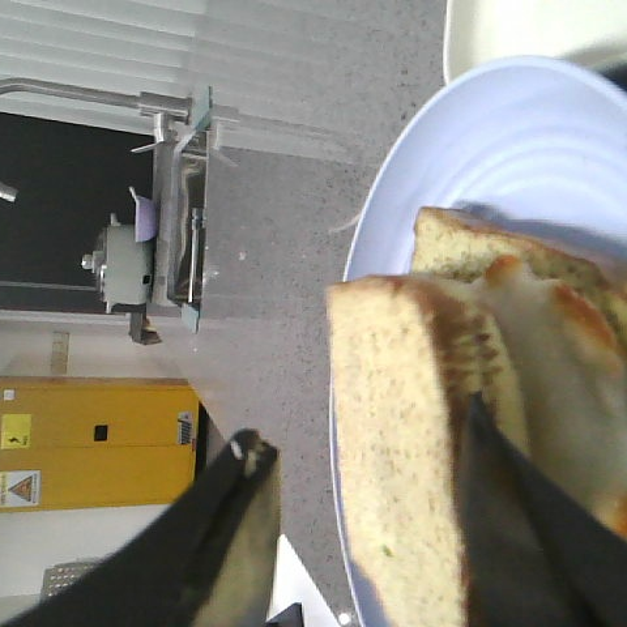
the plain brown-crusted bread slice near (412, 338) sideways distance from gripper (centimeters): 1.1 to the right
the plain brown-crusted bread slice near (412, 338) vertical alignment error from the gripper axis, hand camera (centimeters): 0.7 up
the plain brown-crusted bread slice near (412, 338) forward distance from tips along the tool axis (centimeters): 4.4
